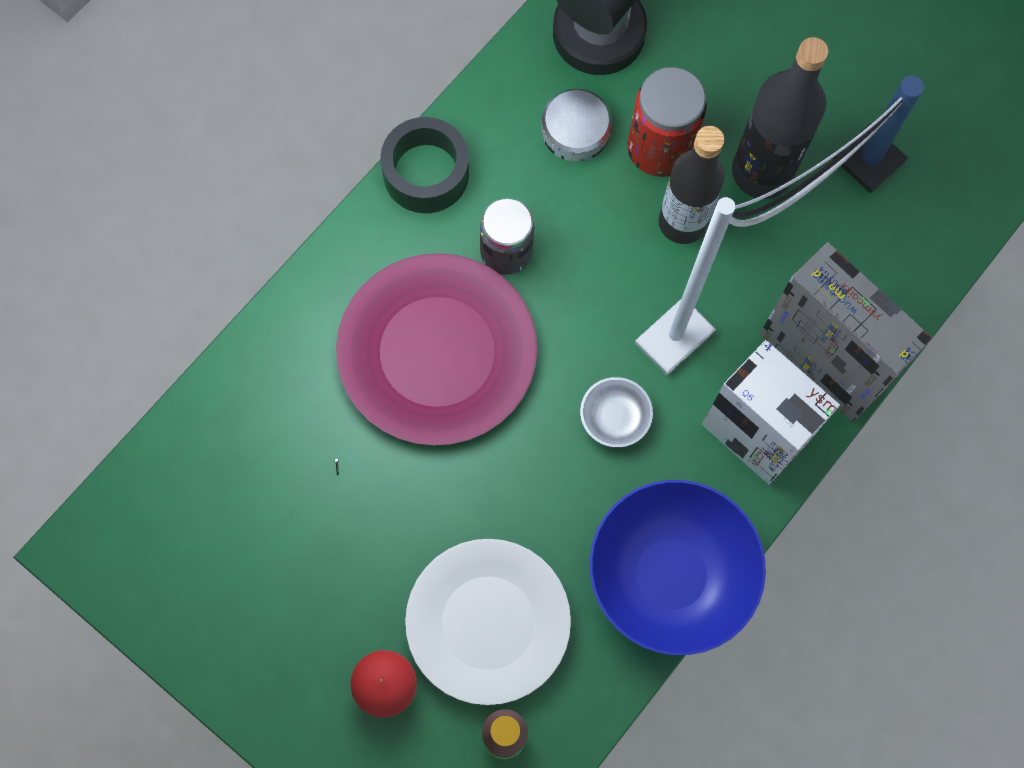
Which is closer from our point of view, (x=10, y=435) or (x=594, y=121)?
(x=594, y=121)

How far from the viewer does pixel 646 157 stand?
5.875ft

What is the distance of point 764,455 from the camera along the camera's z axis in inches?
65.41

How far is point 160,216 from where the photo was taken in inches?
111.30

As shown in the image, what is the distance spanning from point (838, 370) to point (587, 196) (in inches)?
14.92

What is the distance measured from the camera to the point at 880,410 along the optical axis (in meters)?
2.743

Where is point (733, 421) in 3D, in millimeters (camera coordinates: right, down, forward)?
(244, 41, 1653)

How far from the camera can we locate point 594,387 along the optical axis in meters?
1.738

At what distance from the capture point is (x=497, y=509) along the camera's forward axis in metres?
1.718

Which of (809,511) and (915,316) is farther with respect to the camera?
(809,511)

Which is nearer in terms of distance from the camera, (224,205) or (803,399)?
(803,399)

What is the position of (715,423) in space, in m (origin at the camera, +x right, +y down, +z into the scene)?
(0.232, 0.045, 1.707)

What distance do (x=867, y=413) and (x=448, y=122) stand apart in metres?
0.618

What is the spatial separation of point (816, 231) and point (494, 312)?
15.96 inches

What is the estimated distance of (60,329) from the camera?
2763mm

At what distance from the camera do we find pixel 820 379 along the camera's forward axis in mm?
1732

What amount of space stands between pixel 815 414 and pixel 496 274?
42.5 centimetres
